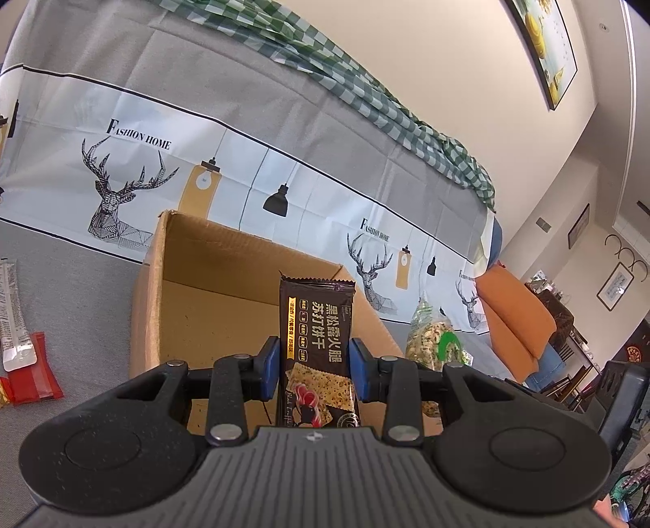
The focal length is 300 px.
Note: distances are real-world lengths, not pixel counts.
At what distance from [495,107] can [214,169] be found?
1.160 metres

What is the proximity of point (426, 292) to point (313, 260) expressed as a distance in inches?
25.48

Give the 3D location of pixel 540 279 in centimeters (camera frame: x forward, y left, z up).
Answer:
(265.6, -246.2, -8.2)

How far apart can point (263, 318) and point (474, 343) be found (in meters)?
0.851

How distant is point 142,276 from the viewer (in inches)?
11.18

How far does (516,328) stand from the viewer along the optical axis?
3.528ft

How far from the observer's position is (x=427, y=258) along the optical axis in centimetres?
96.8

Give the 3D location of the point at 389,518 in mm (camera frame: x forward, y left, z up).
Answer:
(37, -12, -41)

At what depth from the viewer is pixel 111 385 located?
0.237 m

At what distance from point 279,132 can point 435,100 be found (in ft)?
2.084

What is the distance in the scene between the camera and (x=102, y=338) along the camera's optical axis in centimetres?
26.8

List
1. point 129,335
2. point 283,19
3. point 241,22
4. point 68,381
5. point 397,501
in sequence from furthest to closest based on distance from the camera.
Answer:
point 283,19 > point 241,22 > point 129,335 > point 68,381 > point 397,501

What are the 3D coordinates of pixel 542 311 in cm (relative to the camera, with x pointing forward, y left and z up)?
(112.2, -106.4, -18.8)

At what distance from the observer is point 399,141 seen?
2.401ft

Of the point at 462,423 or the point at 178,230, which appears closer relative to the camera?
the point at 462,423

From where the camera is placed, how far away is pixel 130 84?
36.9 cm

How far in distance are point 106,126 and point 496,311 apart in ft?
4.727

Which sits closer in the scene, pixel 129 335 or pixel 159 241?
pixel 159 241

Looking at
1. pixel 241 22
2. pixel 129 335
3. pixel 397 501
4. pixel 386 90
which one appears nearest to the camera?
pixel 397 501

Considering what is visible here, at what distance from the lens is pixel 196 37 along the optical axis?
383mm

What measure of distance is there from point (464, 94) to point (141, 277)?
114.9cm

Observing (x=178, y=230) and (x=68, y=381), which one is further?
(x=178, y=230)

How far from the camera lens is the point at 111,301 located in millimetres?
311
